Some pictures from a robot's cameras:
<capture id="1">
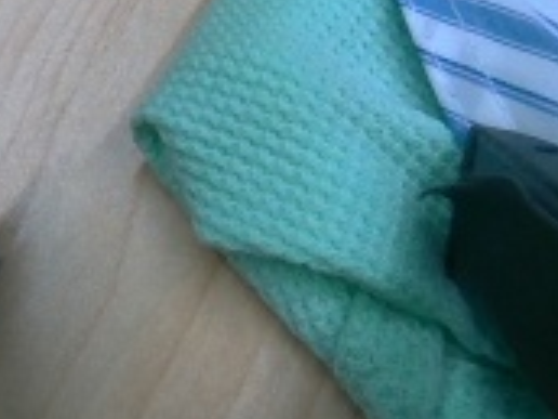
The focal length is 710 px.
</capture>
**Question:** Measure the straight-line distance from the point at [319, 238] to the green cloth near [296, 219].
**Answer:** 0.4 cm

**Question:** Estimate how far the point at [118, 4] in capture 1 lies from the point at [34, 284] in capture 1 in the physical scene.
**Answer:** 5.2 cm

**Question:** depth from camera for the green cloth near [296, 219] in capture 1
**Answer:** 9.1 cm

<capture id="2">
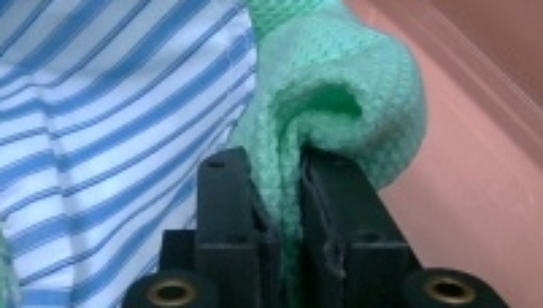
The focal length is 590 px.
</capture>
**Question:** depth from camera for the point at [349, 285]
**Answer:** 7.6 cm

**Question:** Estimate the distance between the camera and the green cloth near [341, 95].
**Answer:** 10.2 cm

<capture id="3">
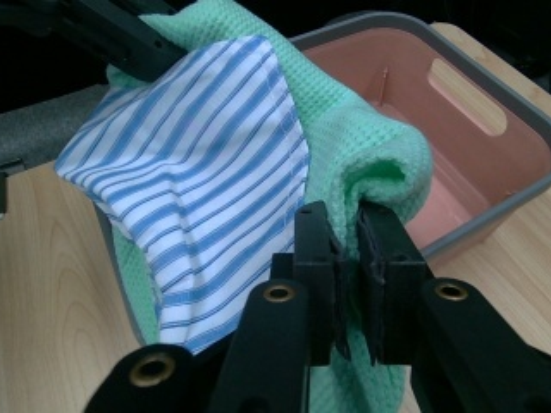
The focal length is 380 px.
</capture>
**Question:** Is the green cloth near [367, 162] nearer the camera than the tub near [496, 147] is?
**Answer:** Yes

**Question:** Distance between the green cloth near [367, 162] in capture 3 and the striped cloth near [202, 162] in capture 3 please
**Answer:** 7.6 cm

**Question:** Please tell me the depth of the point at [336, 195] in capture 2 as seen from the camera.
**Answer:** 8.7 cm

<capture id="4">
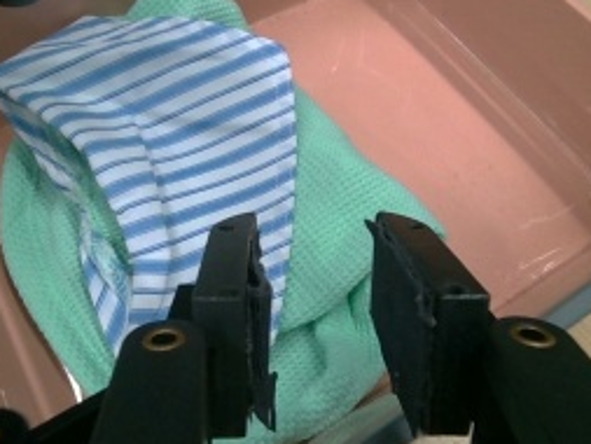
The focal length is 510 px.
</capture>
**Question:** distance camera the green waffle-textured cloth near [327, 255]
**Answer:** 17.7 cm

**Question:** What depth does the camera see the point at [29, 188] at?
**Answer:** 19.6 cm

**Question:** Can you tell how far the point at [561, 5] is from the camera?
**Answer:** 20.4 cm

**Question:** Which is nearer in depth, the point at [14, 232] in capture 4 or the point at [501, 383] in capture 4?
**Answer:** The point at [501, 383] in capture 4

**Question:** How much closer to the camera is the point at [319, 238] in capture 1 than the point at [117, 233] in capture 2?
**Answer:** 3.9 cm

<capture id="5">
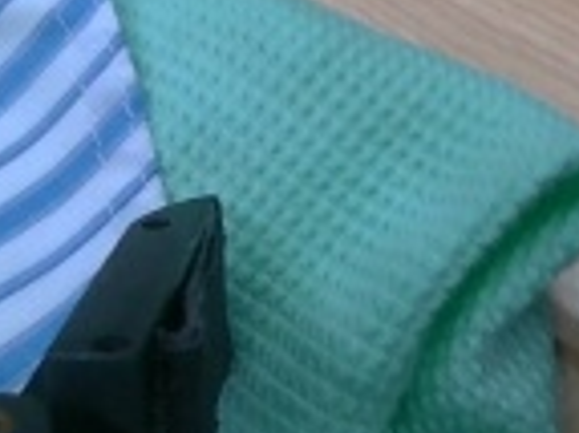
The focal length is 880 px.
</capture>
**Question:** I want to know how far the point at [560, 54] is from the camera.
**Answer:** 13.3 cm

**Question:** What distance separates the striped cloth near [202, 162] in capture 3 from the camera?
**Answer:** 14.8 cm

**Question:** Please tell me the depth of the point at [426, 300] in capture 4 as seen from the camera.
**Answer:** 7.6 cm

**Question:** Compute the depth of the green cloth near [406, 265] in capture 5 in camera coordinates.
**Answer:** 8.6 cm

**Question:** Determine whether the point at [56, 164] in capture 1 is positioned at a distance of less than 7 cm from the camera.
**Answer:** No

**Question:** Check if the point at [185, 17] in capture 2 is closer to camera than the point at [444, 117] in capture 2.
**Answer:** Yes

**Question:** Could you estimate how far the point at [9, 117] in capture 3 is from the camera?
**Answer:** 139.6 cm

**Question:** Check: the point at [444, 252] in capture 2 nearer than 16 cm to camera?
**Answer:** No

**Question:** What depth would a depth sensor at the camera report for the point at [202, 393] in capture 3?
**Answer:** 6.0 cm

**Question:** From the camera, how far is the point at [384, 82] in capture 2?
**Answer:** 9.9 cm

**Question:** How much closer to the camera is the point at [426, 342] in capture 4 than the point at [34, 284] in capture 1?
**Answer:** 2.5 cm

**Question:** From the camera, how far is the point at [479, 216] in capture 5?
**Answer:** 8.6 cm

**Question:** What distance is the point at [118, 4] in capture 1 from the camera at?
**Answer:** 12.1 cm

